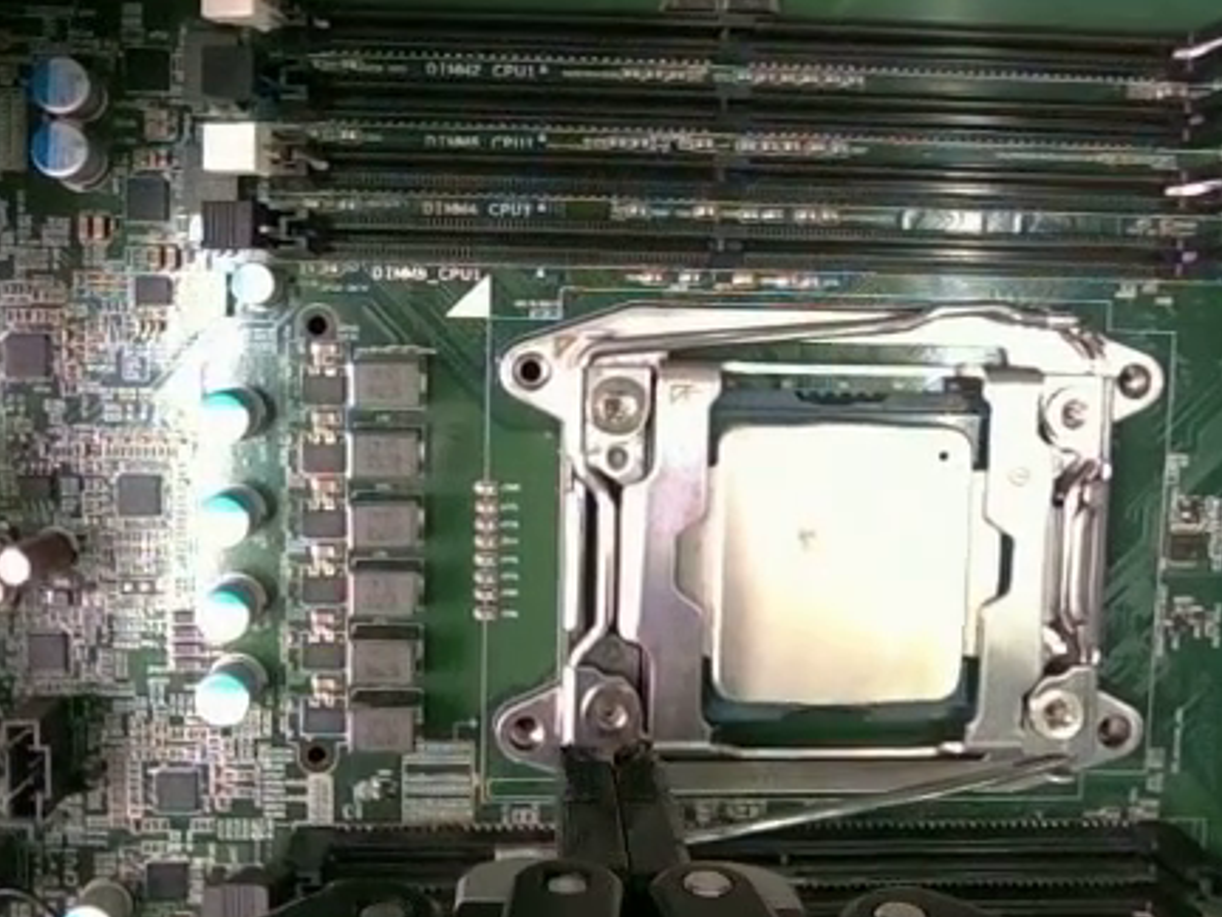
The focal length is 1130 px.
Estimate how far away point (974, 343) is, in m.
0.17
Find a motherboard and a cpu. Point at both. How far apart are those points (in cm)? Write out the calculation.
Motherboard: at (388, 176), depth ≈ 16.8 cm
Cpu: at (841, 570), depth ≈ 17.0 cm
Difference across the image ≈ 9.1 cm
Depth difference = 17.0 - 16.8 = 0.2 cm
Total distance = √(difference across the image² + depth difference²) = √(9.1² + 0.2²) = 9.1 cm
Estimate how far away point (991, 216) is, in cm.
17.3
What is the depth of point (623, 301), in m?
0.17
